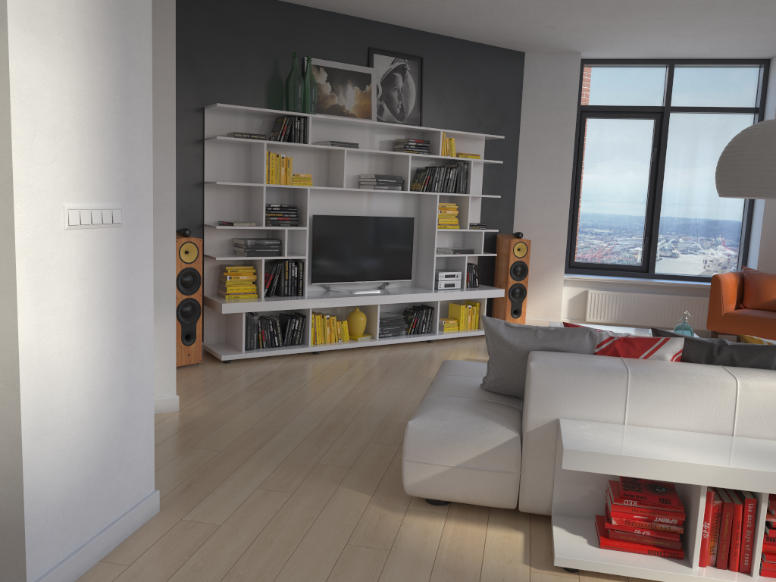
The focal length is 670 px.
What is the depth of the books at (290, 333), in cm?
584.4
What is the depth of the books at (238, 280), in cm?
568.0
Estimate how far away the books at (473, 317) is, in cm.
697.2
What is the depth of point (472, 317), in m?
6.977
